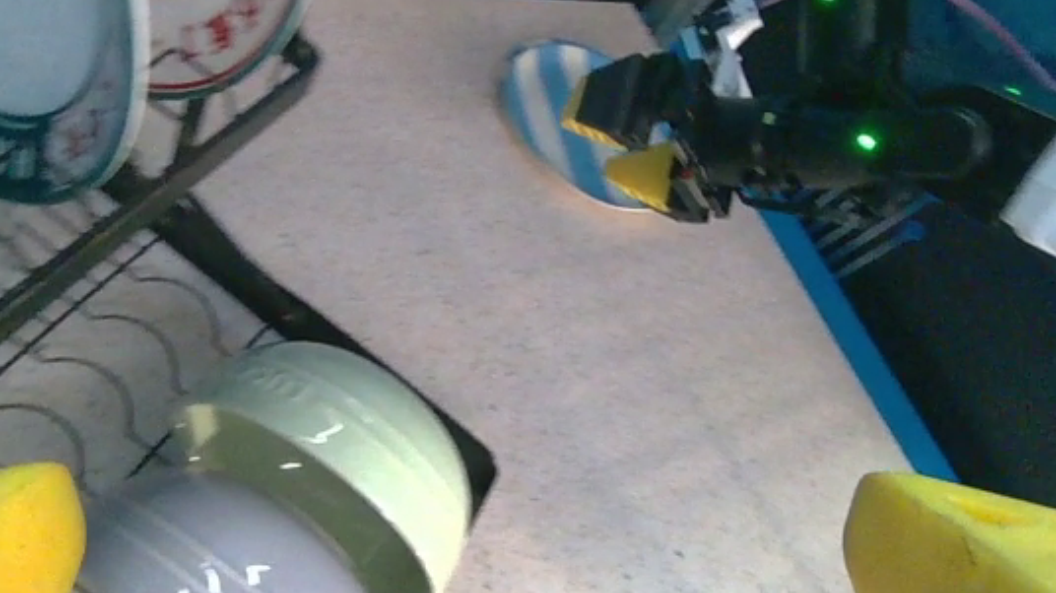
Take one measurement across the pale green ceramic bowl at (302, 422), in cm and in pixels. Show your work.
Physical size: about 13.5 cm
Edges: (224, 368), (462, 551)
Size in pixels = sqrt((462 - 224)^2 + (551 - 368)^2) = 300 px
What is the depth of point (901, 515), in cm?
8.2
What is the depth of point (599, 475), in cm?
55.1
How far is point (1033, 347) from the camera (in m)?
0.66
